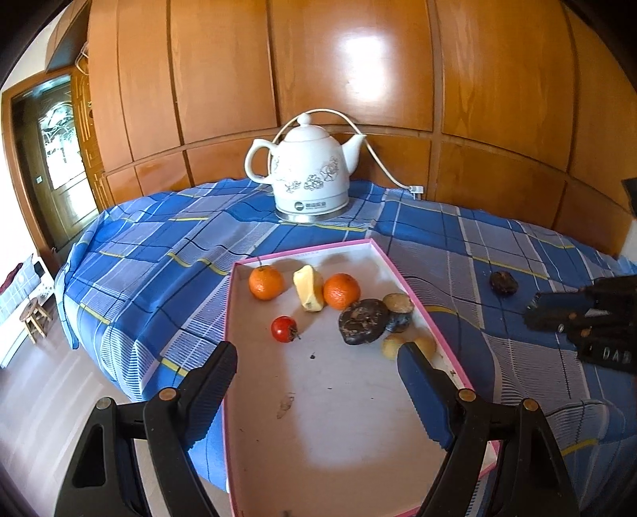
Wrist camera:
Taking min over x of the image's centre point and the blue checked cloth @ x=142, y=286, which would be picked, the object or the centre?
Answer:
the object
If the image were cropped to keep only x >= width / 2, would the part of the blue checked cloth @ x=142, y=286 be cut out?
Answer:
yes
